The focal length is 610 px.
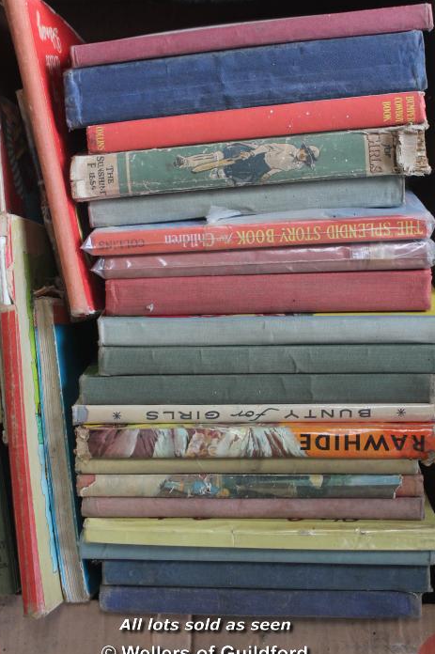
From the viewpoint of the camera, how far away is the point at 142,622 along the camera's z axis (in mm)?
712

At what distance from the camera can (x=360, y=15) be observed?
600 millimetres

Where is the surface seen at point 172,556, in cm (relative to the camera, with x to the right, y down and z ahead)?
(-5, 26, 70)

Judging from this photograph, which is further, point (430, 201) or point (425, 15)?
point (430, 201)

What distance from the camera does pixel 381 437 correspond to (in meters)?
0.65

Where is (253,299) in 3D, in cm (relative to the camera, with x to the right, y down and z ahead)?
(4, -3, 65)

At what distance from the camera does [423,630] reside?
0.70 metres

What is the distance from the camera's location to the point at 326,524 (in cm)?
67

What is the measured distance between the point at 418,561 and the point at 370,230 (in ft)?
1.19

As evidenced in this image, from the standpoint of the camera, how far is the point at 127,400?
666 millimetres

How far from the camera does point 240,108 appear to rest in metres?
0.62

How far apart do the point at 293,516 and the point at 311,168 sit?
0.38 metres

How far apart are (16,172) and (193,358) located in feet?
1.00

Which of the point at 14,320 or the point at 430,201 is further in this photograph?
the point at 430,201

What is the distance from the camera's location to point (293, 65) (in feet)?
1.99

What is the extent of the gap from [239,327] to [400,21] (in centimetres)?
34

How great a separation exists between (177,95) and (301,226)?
187 mm

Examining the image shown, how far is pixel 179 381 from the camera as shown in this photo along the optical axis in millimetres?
659

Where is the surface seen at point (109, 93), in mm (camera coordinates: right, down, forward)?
(-112, -243, 628)

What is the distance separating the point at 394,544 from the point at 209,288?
0.34m
